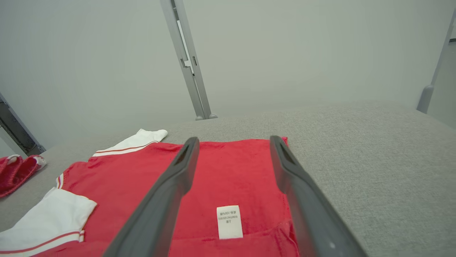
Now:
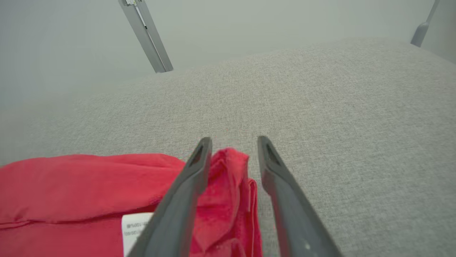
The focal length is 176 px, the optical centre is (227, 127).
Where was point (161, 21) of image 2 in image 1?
[207, 79]
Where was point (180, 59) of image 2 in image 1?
[217, 107]
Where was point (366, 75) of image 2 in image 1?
[371, 131]
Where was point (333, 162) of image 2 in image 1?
[348, 185]
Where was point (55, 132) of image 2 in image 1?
hidden
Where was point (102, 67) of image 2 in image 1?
[154, 109]
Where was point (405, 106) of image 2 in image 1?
[399, 153]
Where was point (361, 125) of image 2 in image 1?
[367, 163]
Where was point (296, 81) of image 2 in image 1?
[319, 132]
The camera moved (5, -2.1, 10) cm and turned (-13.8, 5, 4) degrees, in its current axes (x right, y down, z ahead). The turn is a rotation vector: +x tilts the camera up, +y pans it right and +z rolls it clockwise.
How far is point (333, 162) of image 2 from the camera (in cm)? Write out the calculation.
Same point in image 1: (348, 185)
Lens distortion: small
With the camera's turn undone = (348, 185) rotated by (13.8, -5, -4) degrees = (324, 132)
Disparity in y = 132 − 162 = -30 px
Pixels from centre = 132 − 127 = 5 px
Depth = (focal length × move down − pixels from centre × move ahead) / disparity = (176 × (-2.1) − 5 × 10) / (-30) = (-369.6 − 50) / (-30) = -419.6 / (-30) = 14.0 cm
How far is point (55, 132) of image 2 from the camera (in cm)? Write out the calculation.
Same point in image 1: hidden, so can't triangulate
Depth by eye ≈ 25.6 cm
